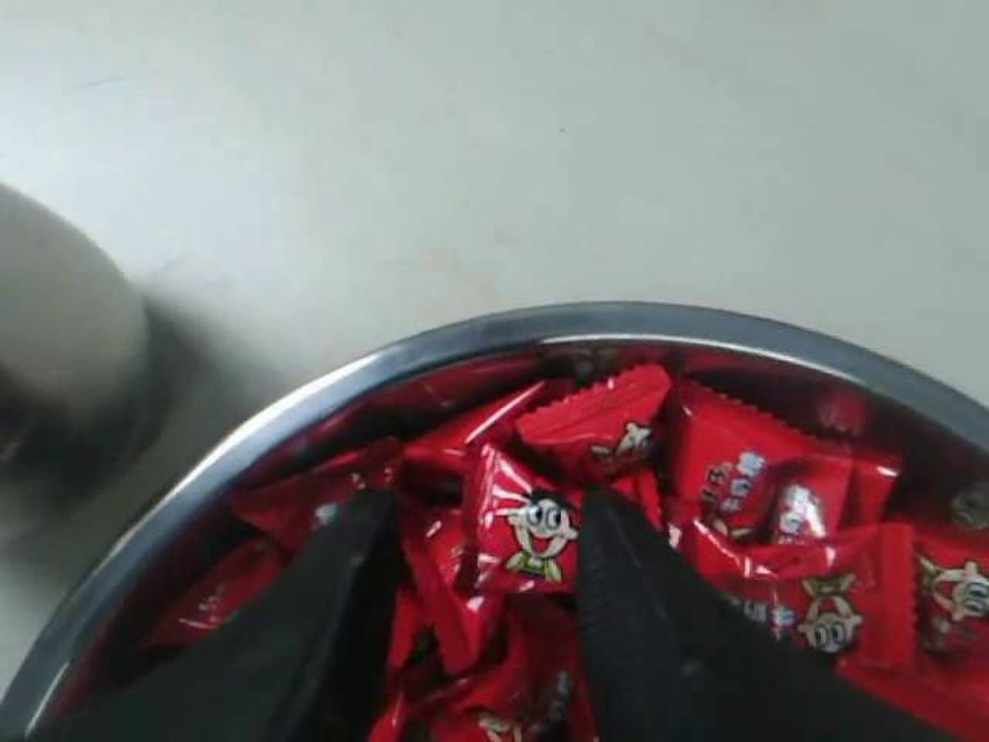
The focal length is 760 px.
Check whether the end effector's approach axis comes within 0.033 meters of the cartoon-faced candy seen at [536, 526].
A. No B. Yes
B
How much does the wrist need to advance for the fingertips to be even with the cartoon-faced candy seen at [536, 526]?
0.018 meters
